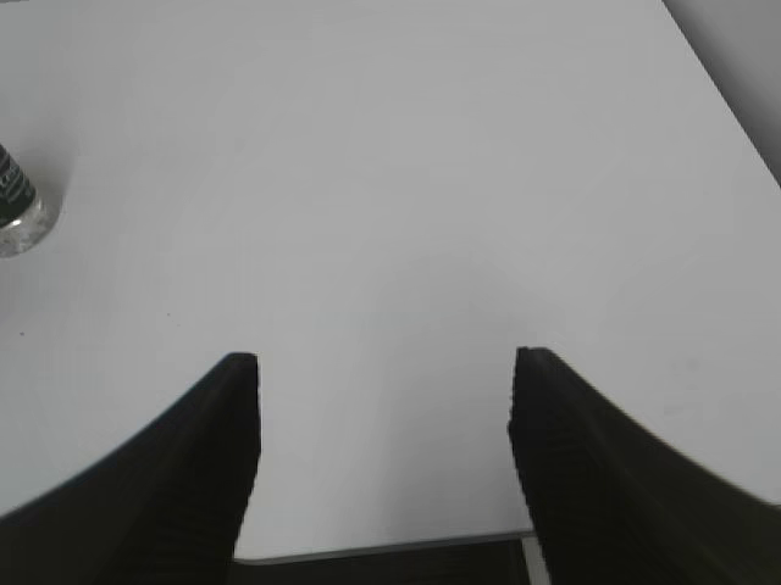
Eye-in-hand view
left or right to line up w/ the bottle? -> left
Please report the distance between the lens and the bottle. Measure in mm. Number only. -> 435
